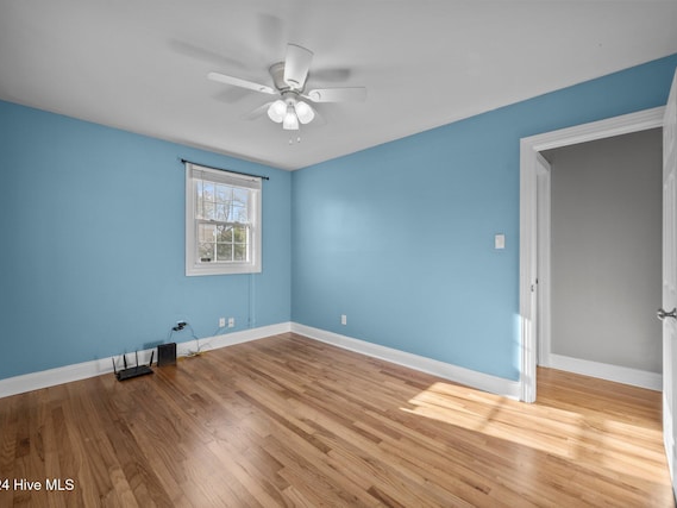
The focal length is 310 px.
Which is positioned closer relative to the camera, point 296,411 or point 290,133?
point 296,411

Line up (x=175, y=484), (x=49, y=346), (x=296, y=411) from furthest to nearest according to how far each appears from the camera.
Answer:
1. (x=49, y=346)
2. (x=296, y=411)
3. (x=175, y=484)

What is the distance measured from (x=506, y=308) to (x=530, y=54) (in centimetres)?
190

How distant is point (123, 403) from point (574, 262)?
4409 mm

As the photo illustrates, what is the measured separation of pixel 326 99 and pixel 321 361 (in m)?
2.66

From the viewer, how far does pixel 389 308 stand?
361 centimetres

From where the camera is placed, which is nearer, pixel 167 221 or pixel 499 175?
pixel 499 175

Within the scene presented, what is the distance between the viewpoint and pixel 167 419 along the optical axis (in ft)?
7.67

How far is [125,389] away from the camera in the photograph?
9.35ft

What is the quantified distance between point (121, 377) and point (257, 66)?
119 inches

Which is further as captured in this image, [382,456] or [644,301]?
[644,301]

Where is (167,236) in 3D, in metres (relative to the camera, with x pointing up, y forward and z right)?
(0.21, 3.66, -1.96)

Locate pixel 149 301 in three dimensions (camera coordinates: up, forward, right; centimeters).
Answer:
(-52, 353, -208)

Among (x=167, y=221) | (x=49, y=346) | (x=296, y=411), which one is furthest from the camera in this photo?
(x=167, y=221)

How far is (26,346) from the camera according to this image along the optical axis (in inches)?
111

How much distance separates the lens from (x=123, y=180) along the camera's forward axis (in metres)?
3.36

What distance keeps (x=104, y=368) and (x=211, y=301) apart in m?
1.23

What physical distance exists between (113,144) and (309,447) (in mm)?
3429

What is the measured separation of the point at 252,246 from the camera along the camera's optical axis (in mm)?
4474

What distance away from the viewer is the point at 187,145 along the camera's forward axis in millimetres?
3811

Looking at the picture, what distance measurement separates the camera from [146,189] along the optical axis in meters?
3.52

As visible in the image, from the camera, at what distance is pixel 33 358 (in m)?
2.87

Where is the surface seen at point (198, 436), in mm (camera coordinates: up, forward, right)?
(-1214, 2125, -934)
